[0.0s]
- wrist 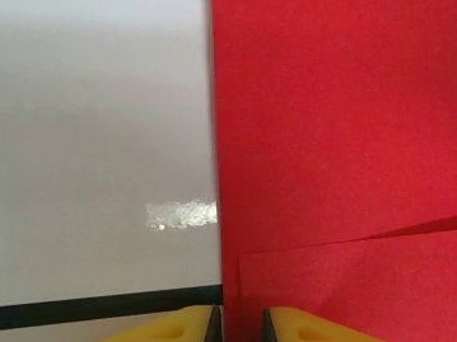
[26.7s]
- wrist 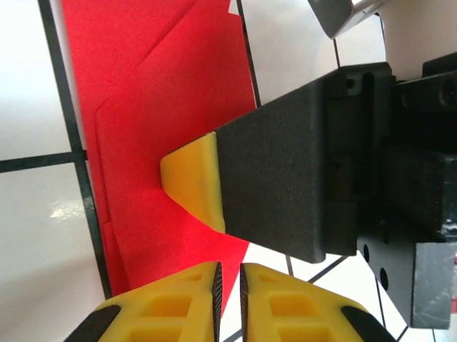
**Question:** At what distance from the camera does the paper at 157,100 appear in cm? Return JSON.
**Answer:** {"result_cm": 12.6}

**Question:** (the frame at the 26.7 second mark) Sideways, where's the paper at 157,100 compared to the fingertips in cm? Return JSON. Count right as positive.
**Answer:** {"right_cm": -3.3}

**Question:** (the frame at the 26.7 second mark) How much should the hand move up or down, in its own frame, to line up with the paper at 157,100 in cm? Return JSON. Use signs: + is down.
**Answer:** {"down_cm": -4.5}

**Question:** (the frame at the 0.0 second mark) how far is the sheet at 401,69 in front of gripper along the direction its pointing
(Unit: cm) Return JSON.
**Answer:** {"result_cm": 3.9}

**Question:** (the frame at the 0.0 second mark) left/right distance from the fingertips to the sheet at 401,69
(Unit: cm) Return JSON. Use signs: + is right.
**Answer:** {"right_cm": 3.5}

